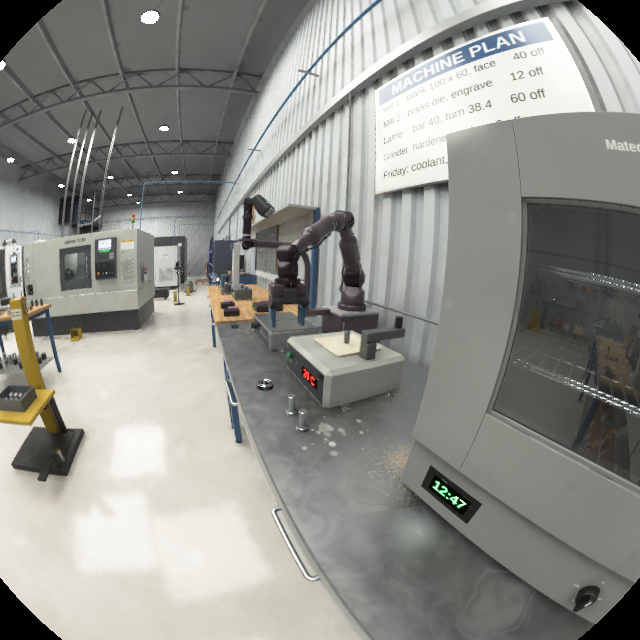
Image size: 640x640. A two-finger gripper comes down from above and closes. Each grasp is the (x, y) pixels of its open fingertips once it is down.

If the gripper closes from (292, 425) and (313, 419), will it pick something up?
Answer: Yes

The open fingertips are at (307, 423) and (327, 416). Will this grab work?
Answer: No

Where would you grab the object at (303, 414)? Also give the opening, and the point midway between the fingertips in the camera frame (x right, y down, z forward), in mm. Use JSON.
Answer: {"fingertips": [[289, 422], [316, 422]], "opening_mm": 63, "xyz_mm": [-40, 236, 537]}

